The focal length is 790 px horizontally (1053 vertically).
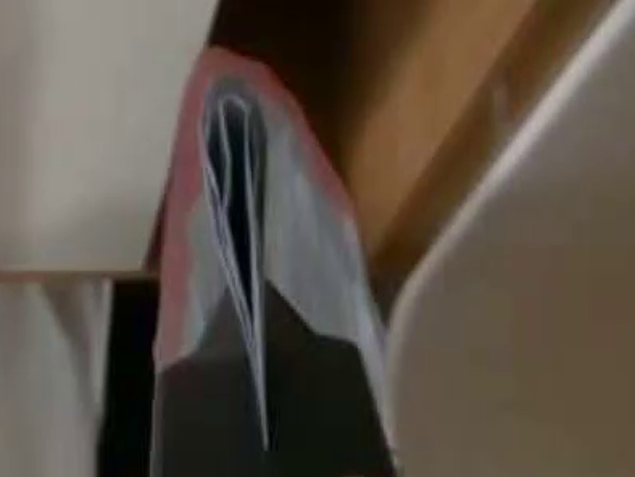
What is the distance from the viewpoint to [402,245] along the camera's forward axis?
0.730 meters

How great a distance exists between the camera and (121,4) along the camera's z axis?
0.424 meters

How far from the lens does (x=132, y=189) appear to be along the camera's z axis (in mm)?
557

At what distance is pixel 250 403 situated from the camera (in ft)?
0.386

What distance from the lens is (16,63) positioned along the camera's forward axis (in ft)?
1.418

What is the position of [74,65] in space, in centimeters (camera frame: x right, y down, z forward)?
(-14.5, -7.7, 44.9)

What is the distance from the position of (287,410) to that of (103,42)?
1.188ft

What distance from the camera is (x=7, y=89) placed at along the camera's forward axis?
445mm

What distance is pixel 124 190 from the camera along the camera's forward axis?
55.5 cm

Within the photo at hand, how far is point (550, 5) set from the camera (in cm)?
54.3

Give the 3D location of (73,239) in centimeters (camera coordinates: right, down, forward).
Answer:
(-18.8, 0.1, 58.2)

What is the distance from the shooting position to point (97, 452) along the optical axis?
25.27 inches

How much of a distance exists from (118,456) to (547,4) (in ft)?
1.382

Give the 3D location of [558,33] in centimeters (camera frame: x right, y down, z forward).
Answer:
(16.5, -10.8, 57.3)
